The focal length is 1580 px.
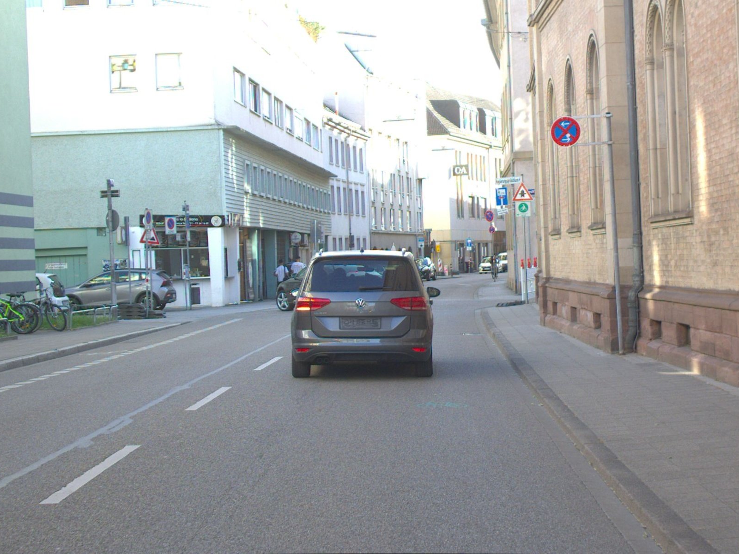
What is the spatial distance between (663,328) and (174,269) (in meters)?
34.2

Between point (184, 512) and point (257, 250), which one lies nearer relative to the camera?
point (184, 512)

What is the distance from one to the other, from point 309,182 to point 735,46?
61096 millimetres

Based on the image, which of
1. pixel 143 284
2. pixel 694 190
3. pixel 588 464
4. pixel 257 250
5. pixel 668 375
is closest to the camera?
pixel 588 464

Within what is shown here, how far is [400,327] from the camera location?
742 inches

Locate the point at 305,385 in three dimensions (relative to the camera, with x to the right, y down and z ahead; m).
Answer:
(-0.75, 1.27, 18.68)

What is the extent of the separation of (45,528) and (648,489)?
3693 millimetres

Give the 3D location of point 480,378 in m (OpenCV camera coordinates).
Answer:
(1.37, 1.25, 19.60)

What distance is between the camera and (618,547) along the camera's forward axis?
8.32 m

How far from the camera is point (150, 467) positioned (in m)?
11.4

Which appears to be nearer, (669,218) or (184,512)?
(184,512)

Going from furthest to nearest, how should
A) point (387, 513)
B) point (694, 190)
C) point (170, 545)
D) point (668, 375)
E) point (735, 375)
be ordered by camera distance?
point (694, 190) > point (668, 375) > point (735, 375) > point (387, 513) > point (170, 545)

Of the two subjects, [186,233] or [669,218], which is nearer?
[669,218]

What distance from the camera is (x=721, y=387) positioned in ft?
51.4

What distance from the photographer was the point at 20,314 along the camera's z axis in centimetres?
3602

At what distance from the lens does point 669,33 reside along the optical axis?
20.3 metres

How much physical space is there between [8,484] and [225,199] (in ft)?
150

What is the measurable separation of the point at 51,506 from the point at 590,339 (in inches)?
644

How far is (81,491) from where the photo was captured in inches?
403

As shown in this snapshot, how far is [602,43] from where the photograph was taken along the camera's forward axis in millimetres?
23734

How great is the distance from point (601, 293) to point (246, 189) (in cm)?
3427

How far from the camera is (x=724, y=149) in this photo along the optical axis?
16.7m

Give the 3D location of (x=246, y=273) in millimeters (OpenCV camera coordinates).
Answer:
(-4635, -117, 59681)
